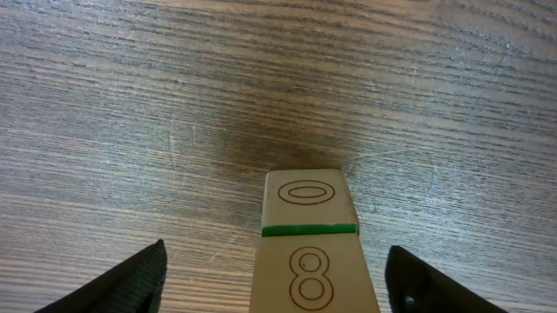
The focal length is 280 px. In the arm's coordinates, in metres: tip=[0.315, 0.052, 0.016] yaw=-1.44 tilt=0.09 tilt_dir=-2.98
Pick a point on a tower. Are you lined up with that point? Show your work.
Tower: at (310, 216)
Going straight down, the gripper lands at: (275, 203)
Error right in the image ≈ 0.010 m
Error up in the image ≈ 0.017 m, after correcting for the viewing angle (in raw pixels, the point is below the landing spot)
Image right, in the arm's axes = (cos(yaw), sin(yaw)) = (cos(-1.44), sin(-1.44)) = (0.130, -0.991)
Image up, in the arm's axes = (-sin(yaw), cos(yaw)) = (0.991, 0.130)
Move = error right × image right + error up × image up = 0.010 × (0.130, -0.991) + 0.017 × (0.991, 0.130) = (0.018, -0.008) m
New position = tip + move = (0.315, 0.052) + (0.018, -0.008) = (0.333, 0.044) m
Distance to move = √(0.018² + (-0.008)²) = 0.01970 m
Lined up (within 0.02 m)? 0.01970 < 0.02, so yes
